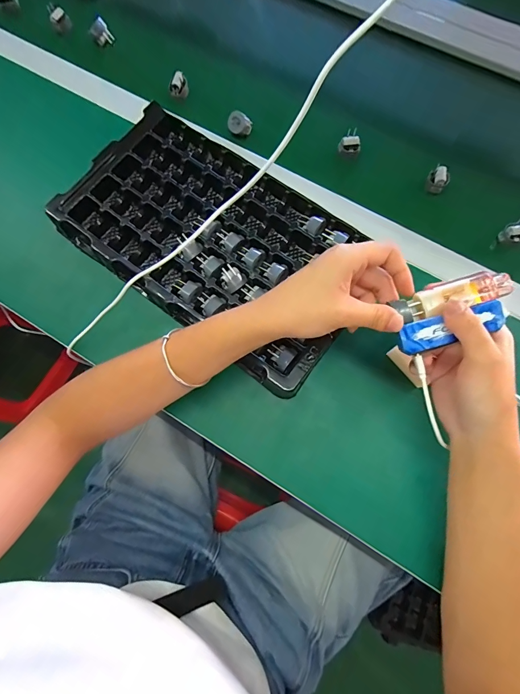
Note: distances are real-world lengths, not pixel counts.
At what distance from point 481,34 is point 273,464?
0.763 meters

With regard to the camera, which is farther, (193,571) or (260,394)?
(193,571)

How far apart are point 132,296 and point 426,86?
2.129 feet

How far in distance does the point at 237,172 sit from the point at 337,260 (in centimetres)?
22.9

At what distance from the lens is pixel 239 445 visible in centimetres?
35.9

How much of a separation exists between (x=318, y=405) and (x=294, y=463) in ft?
0.217

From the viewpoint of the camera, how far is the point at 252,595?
1.410 feet

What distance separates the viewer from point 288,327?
286 mm

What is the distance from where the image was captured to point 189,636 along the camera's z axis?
0.284 m

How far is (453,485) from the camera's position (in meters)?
0.298

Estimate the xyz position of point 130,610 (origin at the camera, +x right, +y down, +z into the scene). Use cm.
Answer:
(-10.8, 21.9, 28.2)

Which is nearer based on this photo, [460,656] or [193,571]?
[460,656]

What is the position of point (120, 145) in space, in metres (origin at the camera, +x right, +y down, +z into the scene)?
(-0.174, -0.253, 0.424)

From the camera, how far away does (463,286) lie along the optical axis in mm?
277

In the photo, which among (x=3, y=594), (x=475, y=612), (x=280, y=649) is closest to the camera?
(x=3, y=594)

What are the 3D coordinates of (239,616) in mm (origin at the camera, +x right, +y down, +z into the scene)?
(-25, 326, 409)

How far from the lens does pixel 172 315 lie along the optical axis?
387 millimetres

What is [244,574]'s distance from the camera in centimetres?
44.1

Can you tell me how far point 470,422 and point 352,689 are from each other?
2.566 feet

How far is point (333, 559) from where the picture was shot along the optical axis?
1.526 feet

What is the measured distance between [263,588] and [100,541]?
227 millimetres

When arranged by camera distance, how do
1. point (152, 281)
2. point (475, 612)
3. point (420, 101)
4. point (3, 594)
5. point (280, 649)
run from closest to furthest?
point (3, 594)
point (475, 612)
point (152, 281)
point (280, 649)
point (420, 101)

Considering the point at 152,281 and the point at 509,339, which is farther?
the point at 152,281
